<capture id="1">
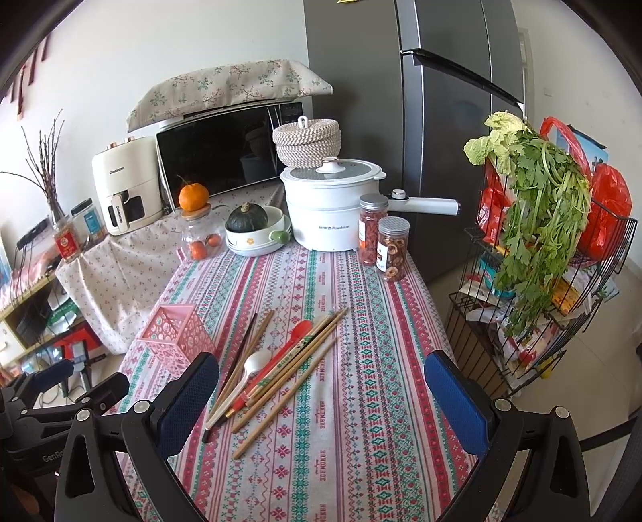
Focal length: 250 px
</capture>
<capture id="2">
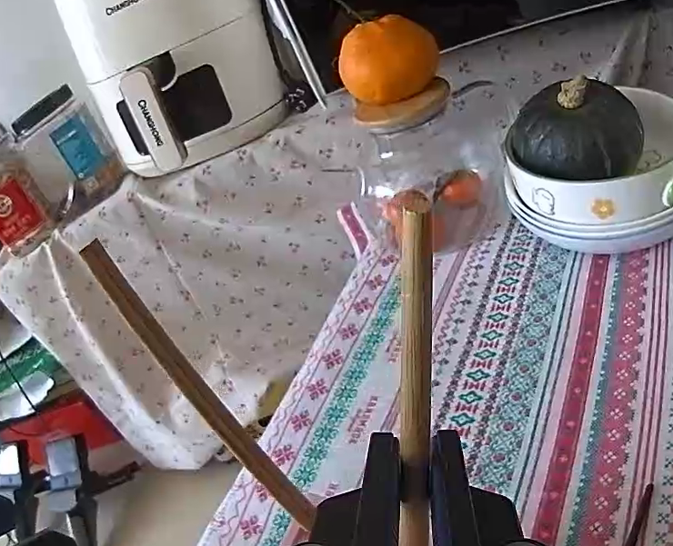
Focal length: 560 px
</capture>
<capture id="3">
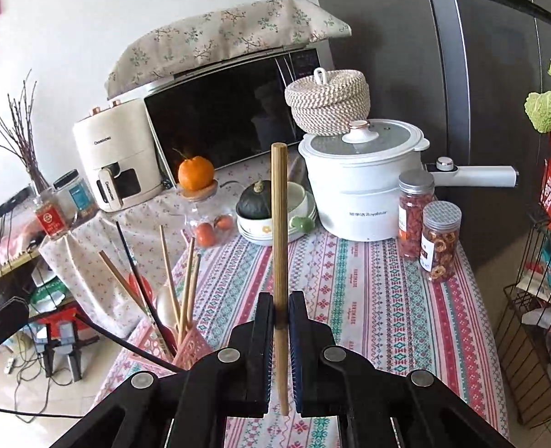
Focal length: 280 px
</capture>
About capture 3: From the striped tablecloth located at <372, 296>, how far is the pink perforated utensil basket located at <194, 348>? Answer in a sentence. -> Between the striped tablecloth located at <372, 296> and the pink perforated utensil basket located at <194, 348>, the distance is 0.270 m.
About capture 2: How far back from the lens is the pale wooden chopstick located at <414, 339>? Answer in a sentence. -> Measured from the camera, the pale wooden chopstick located at <414, 339> is 0.117 m away.
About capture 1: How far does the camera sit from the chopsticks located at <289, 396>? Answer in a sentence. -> The depth at the chopsticks located at <289, 396> is 0.304 m.
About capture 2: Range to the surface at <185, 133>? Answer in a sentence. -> The camera sees the surface at <185, 133> at a depth of 0.597 m.
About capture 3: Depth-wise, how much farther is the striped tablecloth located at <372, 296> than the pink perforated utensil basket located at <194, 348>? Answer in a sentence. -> The depth offset of the striped tablecloth located at <372, 296> relative to the pink perforated utensil basket located at <194, 348> is 0.092 m.
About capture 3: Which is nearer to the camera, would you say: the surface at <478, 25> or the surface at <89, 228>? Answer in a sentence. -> Comparing how far the surface at <478, 25> and the surface at <89, 228> are from the camera, the nearer is the surface at <478, 25>.
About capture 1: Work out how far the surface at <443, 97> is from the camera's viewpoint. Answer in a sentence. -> The range from the camera to the surface at <443, 97> is 0.464 m.
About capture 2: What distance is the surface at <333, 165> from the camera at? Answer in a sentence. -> The estimated depth of the surface at <333, 165> from the camera is 0.624 m.
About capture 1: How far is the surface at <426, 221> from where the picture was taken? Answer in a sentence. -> Relative to the camera, the surface at <426, 221> sits at a depth of 0.688 m.
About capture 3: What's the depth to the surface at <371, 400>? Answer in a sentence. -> Seen from the camera, the surface at <371, 400> lies at a depth of 0.058 m.
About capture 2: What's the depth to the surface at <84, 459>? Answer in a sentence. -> The estimated depth of the surface at <84, 459> from the camera is 0.800 m.
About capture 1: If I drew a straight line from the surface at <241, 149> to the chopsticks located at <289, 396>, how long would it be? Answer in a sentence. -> Measured point to point, the surface at <241, 149> and the chopsticks located at <289, 396> are 0.652 m apart.
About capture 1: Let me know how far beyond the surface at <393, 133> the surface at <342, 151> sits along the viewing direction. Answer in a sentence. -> With the surface at <393, 133> set to zero depth, the surface at <342, 151> sits at 0.252 m.
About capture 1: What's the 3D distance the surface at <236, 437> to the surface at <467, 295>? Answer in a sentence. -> The real-world distance between the surface at <236, 437> and the surface at <467, 295> is approximately 0.536 m.
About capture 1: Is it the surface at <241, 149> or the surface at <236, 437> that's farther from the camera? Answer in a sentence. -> In terms of distance to the camera, between the surface at <241, 149> and the surface at <236, 437> the larger belongs to the surface at <241, 149>.
